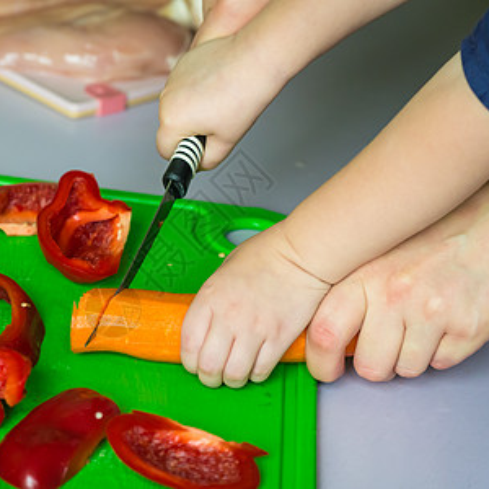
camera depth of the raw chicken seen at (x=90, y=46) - 45.1 in
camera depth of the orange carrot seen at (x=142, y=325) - 34.4 in
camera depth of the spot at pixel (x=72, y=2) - 47.5 in
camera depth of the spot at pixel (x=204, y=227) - 38.9 in
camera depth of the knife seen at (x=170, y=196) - 33.9 in
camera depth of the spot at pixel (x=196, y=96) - 35.5 in
